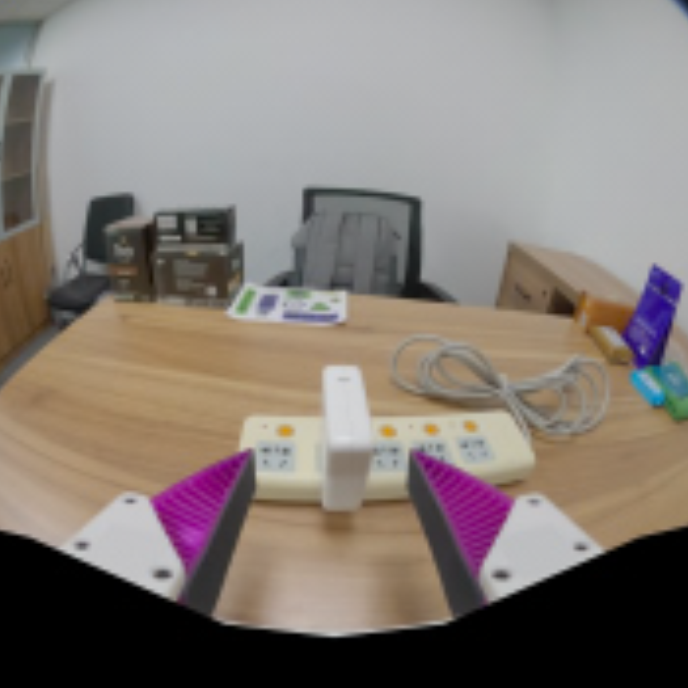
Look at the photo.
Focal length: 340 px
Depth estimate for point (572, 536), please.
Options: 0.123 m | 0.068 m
0.068 m
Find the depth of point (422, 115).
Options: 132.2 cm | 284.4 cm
132.2 cm
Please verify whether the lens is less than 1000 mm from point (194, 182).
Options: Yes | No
No
